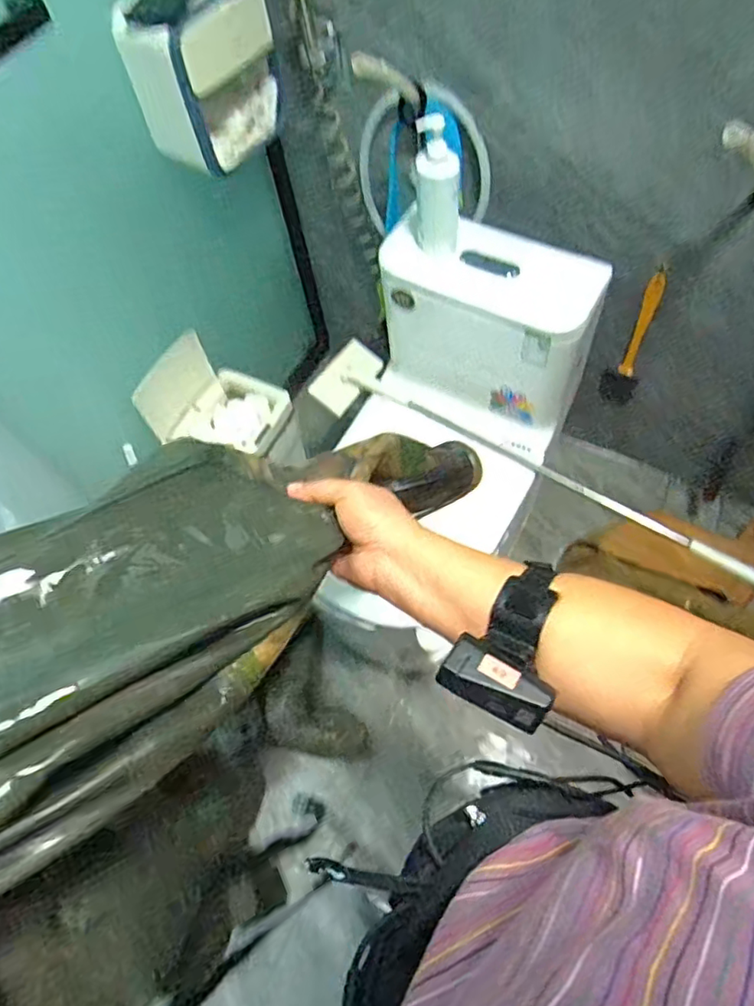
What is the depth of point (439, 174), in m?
0.929
